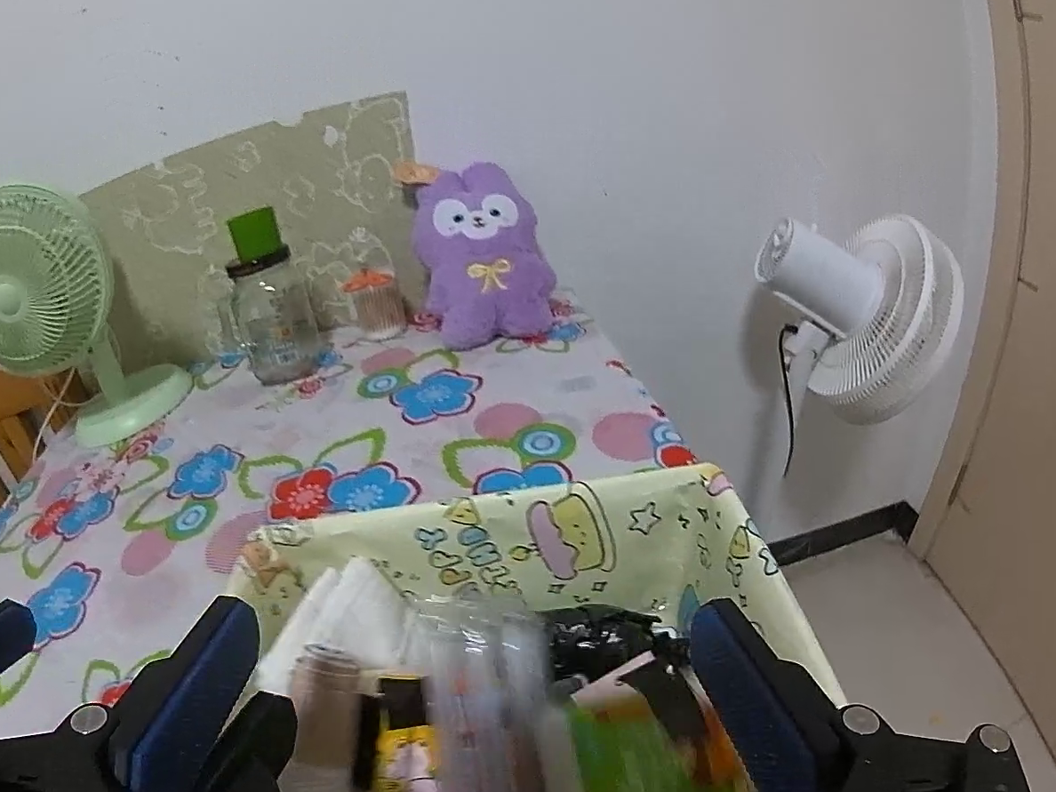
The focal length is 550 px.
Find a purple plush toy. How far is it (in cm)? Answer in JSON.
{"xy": [475, 232], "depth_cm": 53.5}
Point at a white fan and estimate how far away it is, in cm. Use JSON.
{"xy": [879, 300], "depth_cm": 50.3}
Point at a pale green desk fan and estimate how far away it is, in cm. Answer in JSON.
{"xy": [25, 268], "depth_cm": 37.1}
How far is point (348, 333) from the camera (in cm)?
65.5
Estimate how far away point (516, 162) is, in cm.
59.3
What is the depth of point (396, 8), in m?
0.472
